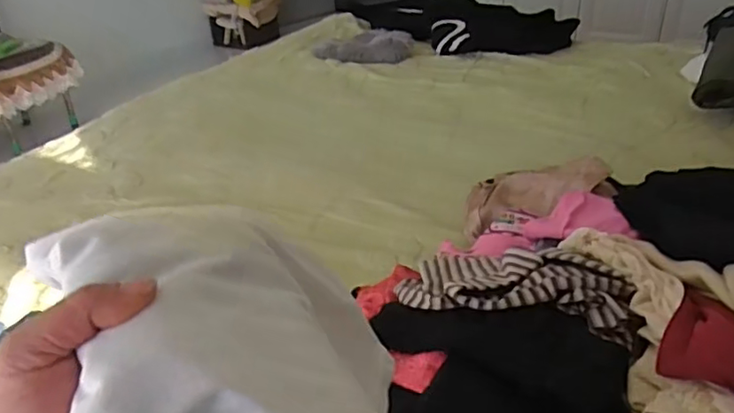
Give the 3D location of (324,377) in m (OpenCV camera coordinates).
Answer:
(-0.019, 0.077, 0.269)

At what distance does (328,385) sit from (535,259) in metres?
0.42

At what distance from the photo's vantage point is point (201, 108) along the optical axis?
5.056ft

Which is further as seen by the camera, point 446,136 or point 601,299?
point 446,136

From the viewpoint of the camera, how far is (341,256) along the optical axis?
1.02 meters

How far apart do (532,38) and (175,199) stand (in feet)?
3.83

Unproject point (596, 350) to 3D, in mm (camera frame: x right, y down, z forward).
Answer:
(207, 130, 541)

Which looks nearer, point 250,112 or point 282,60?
point 250,112

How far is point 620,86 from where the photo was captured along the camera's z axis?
150.8 centimetres

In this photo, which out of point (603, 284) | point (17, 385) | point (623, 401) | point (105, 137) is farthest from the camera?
point (105, 137)

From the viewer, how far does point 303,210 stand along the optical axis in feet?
3.69

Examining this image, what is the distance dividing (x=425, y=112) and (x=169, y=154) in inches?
24.18

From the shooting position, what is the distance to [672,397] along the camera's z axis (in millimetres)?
490

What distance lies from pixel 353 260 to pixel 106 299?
76.3cm

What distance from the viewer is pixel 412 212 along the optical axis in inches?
41.98

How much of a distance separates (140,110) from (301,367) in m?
1.47

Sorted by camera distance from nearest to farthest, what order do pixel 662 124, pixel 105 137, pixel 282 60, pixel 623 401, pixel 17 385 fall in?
pixel 17 385
pixel 623 401
pixel 662 124
pixel 105 137
pixel 282 60

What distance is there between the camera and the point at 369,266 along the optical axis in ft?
3.29

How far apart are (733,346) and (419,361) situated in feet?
0.88

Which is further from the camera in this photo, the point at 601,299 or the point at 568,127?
the point at 568,127

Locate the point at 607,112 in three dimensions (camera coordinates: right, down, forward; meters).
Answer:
(0.549, -0.215, 1.365)

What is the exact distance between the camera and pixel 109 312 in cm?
24.9

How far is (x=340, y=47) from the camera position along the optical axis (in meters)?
1.78
